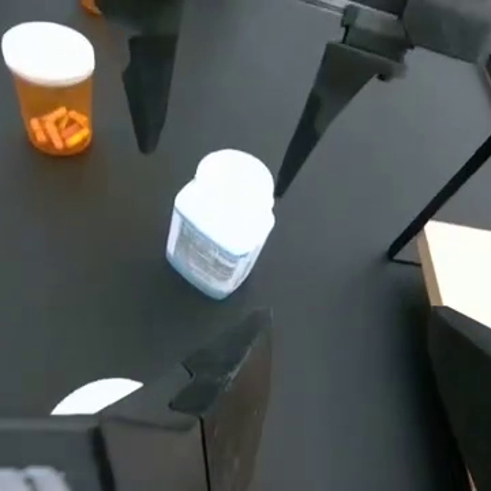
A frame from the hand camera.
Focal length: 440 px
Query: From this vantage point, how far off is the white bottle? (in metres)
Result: Roughly 0.223 metres.
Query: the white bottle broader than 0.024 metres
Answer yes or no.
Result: Yes.
